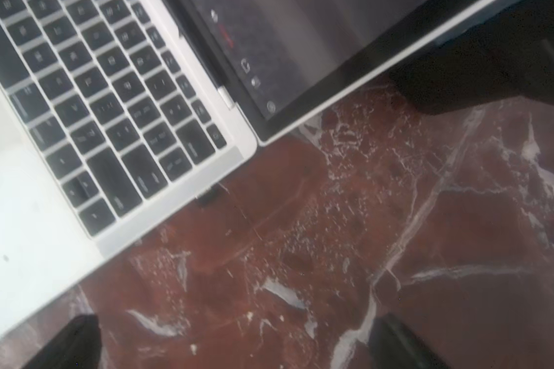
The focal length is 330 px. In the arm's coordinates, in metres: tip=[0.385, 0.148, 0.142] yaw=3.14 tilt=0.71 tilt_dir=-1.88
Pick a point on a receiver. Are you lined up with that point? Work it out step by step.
Receiver: pixel (208, 195)
Going straight down, the gripper lands at: (184, 266)
Offset right in the picture ≈ 0.014 m
Offset up in the picture ≈ 0.043 m
Picture right, in the arm's axes = (cos(yaw), sin(yaw)) = (cos(3.14), sin(3.14)) = (-1.000, 0.002)
Picture up, in the arm's axes = (-sin(yaw), cos(yaw)) = (-0.002, -1.000)
Move = offset right × picture right + offset up × picture up = 0.014 × (-1.000, 0.002) + 0.043 × (-0.002, -1.000) = (-0.014, -0.043) m
Target = tip + move = (0.385, 0.148) + (-0.014, -0.043) = (0.371, 0.105) m
Distance to move = √((-0.014)² + (-0.043)²) = 0.045 m
Lined up (within 0.02 m)? 0.045 ≥ 0.02, so no
